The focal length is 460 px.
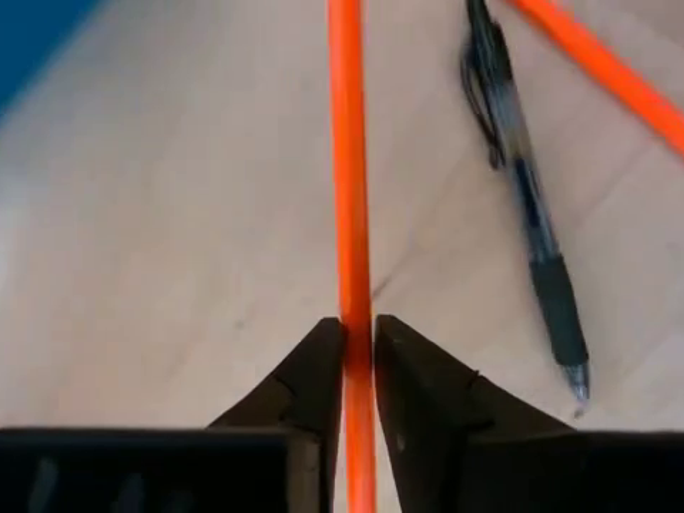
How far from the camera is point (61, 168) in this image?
18.9 centimetres

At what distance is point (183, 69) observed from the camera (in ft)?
0.566

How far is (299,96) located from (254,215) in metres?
0.049

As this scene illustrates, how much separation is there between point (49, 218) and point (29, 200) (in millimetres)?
12

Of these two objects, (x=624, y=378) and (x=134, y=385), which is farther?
(x=134, y=385)

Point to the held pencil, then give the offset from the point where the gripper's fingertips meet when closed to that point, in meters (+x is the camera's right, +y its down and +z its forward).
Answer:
[346,171], offset (0.000, -0.037, -0.014)

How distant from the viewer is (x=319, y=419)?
62 millimetres

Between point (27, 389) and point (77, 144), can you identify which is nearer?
point (77, 144)

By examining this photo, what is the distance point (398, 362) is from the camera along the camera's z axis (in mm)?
82

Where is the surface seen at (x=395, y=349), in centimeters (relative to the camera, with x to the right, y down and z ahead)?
(1.0, 1.7, 8.6)

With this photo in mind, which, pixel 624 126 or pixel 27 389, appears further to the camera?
pixel 27 389

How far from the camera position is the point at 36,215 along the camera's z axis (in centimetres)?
19.6

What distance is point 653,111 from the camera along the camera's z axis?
15.2cm

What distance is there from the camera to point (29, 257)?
7.93 inches

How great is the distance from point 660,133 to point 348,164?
11.8 centimetres

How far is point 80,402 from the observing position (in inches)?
8.47

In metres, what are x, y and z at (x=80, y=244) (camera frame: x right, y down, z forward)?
(-0.116, -0.005, 0.196)

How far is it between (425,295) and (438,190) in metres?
0.040
